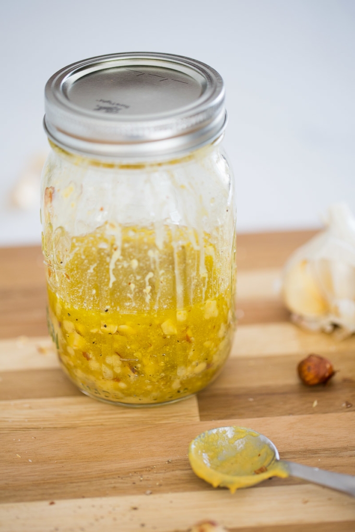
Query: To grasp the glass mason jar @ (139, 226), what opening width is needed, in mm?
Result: About 78 mm
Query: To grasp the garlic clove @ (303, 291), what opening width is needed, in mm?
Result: About 18 mm
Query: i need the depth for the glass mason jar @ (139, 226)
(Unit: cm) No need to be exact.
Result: About 38 cm
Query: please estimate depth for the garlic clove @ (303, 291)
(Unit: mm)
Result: About 452 mm
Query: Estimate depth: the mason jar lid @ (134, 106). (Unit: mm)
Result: About 360 mm
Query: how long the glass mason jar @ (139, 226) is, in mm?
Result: About 145 mm
